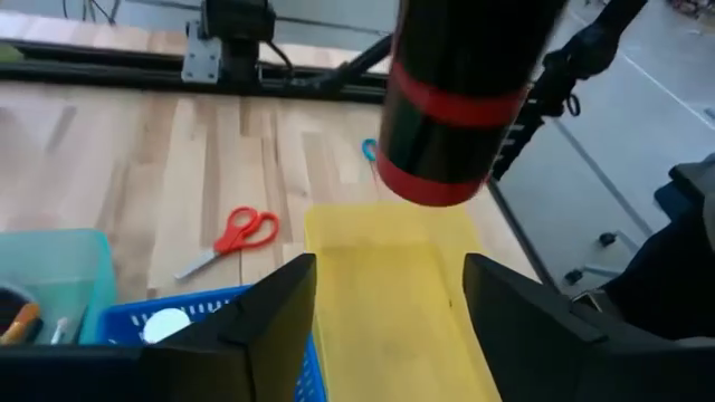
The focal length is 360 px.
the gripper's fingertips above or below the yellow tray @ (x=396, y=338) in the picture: above
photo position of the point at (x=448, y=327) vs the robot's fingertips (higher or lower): lower
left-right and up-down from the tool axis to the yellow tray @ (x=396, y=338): right 2.5 cm, then down 20.1 cm
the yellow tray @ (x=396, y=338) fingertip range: 28.9 cm
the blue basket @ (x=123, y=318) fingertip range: 26.9 cm
